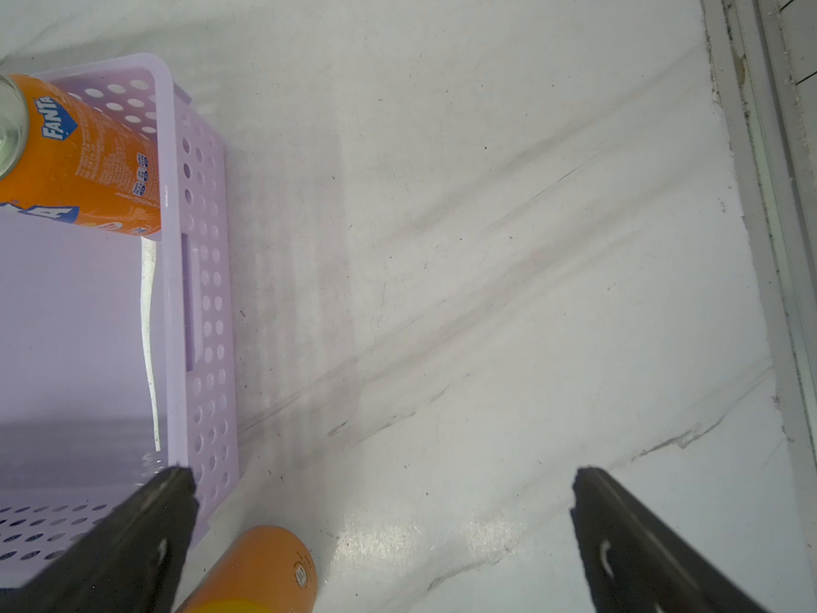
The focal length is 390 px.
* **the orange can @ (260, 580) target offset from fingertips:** 6.7 centimeters left, then 14.6 centimeters down, then 5.4 centimeters forward
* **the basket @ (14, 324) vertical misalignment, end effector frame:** 8.5 centimeters down
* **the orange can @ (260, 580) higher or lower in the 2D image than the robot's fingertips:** lower
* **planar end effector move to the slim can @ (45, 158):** 16.7 centimeters left, then 4.6 centimeters up
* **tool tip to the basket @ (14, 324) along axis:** 18.6 centimeters
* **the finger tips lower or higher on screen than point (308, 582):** higher
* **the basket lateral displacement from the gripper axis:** 28.7 centimeters left
